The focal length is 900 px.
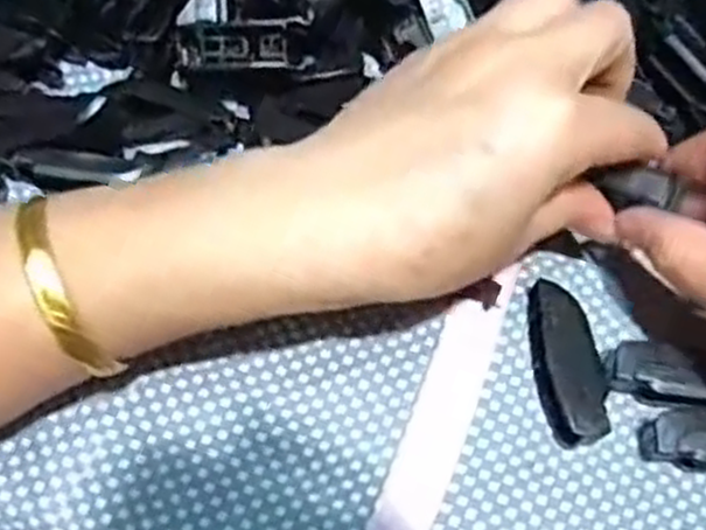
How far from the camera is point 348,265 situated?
243 mm

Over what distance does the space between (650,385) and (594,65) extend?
0.351 ft

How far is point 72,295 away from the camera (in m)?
0.239

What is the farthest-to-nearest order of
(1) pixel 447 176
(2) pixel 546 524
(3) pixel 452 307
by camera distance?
(3) pixel 452 307 > (2) pixel 546 524 > (1) pixel 447 176

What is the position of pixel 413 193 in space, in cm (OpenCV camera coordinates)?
(1.6, -1.9, 24.1)

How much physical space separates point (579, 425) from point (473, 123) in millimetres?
105

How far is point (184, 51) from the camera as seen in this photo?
335 millimetres

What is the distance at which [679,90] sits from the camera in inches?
12.76

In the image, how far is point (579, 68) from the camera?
0.256 m

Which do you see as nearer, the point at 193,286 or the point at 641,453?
the point at 193,286

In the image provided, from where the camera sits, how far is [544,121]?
240 mm

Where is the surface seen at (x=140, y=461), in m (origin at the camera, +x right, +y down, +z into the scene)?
(-0.067, 0.062, 0.290)

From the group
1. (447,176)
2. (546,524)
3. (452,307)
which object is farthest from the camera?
(452,307)

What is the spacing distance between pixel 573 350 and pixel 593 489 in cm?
4.5

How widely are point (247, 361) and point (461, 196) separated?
0.345 feet

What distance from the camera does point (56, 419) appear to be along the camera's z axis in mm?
294

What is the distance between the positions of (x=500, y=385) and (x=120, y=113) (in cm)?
16.5

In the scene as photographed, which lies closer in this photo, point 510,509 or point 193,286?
point 193,286

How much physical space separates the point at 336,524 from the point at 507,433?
0.205 ft

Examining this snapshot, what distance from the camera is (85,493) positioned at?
28.5 centimetres

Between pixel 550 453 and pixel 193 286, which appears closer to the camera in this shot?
pixel 193 286

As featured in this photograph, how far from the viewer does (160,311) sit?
0.244 m

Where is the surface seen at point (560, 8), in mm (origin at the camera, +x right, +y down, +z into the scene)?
(61, -75, 263)
